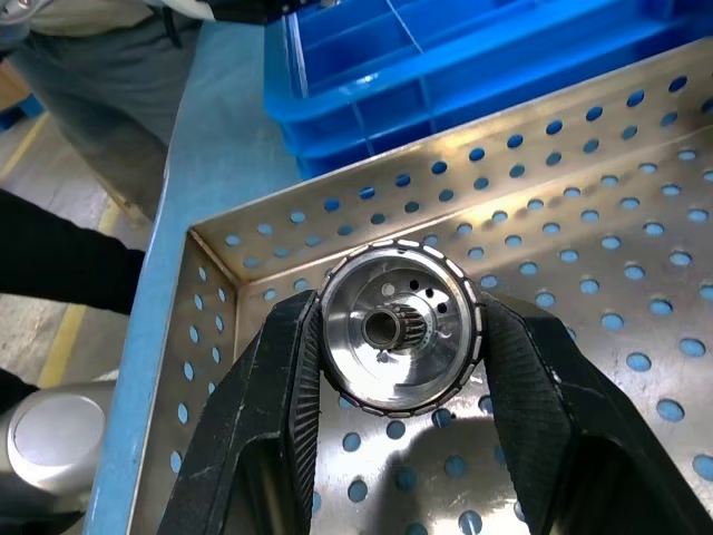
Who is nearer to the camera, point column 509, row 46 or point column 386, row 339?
point column 386, row 339
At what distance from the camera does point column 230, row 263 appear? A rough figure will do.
18cm
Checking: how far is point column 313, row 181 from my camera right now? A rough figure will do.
16cm
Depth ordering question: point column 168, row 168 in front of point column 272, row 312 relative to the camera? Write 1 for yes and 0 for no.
0
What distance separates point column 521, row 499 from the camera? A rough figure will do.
7cm
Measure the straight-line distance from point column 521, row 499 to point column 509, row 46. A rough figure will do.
14cm
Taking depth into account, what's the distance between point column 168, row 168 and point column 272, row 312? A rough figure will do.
23cm
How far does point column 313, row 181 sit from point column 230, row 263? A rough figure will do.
5cm
